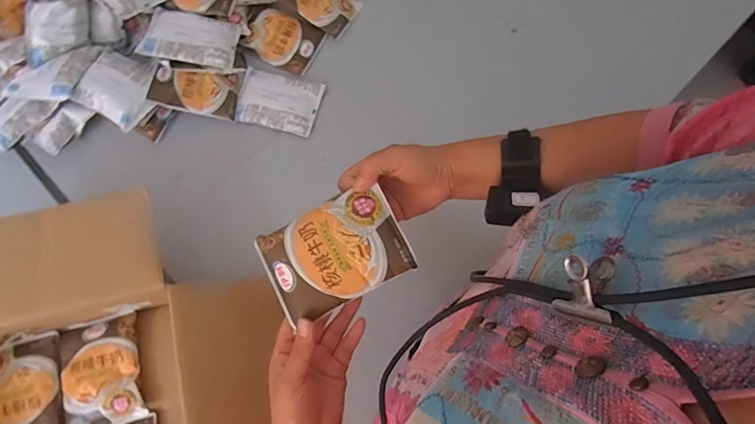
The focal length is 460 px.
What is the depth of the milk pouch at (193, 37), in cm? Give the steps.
Opposite edges: (146, 31), (236, 49)
Real span ≈ 14.0 cm
Span in pixels = √((236 − 146)² + (49 − 31)²) = 92 px
Depth = focal length × real span ÷ span in pixels = 460 × 14.0 ÷ 92 = 70.0 cm
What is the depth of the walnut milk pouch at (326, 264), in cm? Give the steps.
Opposite edges: (271, 284), (396, 219)
Real span ≈ 13.1 cm
Span in pixels = √((396 − 271)² + (284 − 219)²) = 141 px
Depth = focal length × real span ÷ span in pixels = 460 × 13.1 ÷ 141 = 42.7 cm
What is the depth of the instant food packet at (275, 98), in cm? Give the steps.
Opposite edges: (237, 93), (317, 112)
Real span ≈ 13.0 cm
Span in pixels = √((317 − 237)² + (112 − 93)²) = 82 px
Depth = focal length × real span ÷ span in pixels = 460 × 13.0 ÷ 82 = 72.9 cm
